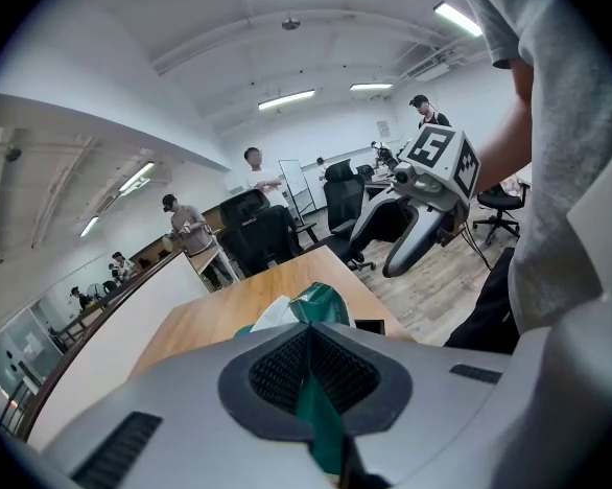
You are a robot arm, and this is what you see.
line length pixel (420, 364) to pixel (281, 253) (cm) = 122.8
deeper object, pixel (440, 139) vs pixel (239, 126) = pixel (239, 126)
d(pixel (379, 122), pixel (409, 211)) (cm) = 598.3
lens-to-pixel (409, 211) distance (cm) = 18.3
closer to camera (pixel (281, 253) vs pixel (420, 364)) = pixel (420, 364)
pixel (440, 139)–pixel (239, 126) distance (cm) = 508.6
